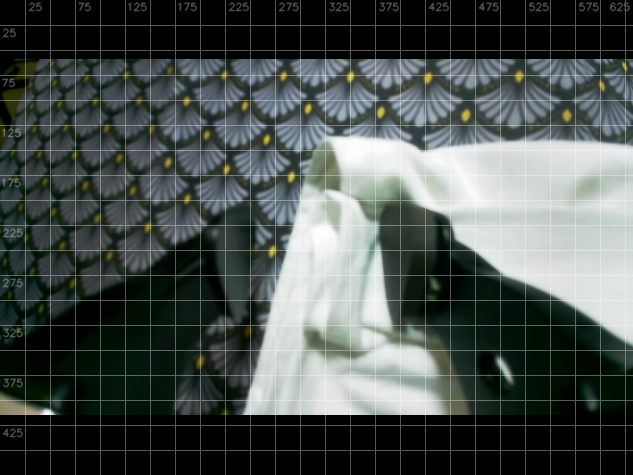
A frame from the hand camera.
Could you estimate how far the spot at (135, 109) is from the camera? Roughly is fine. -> 187 millimetres
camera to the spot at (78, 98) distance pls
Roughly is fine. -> 203 millimetres
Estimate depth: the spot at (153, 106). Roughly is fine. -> 183 millimetres
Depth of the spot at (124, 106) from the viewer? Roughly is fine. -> 190 millimetres
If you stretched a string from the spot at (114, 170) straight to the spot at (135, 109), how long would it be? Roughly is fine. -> 46 millimetres
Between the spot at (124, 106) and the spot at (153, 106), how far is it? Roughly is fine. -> 26 millimetres
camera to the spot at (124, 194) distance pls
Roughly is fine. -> 176 millimetres
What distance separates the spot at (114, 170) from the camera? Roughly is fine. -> 182 millimetres
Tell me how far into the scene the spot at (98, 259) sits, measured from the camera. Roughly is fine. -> 171 millimetres
